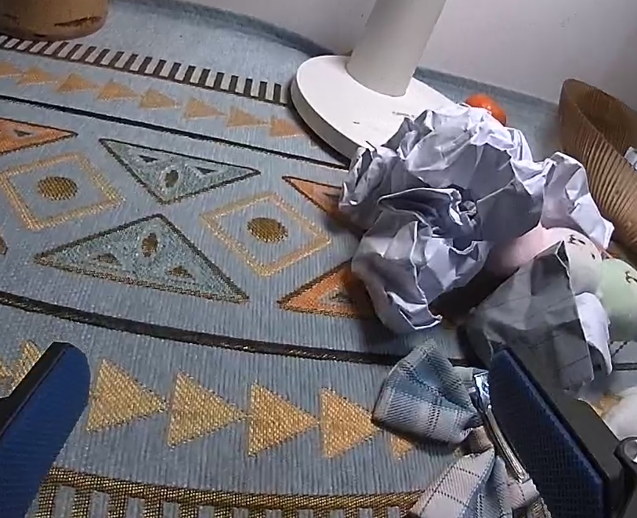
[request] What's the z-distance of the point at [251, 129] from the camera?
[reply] About 28.1 cm
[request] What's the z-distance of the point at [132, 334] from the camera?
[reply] About 16.4 cm
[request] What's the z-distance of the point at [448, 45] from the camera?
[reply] About 40.5 cm
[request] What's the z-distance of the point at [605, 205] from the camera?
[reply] About 33.3 cm
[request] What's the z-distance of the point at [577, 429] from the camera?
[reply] About 7.7 cm
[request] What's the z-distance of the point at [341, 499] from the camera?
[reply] About 15.0 cm
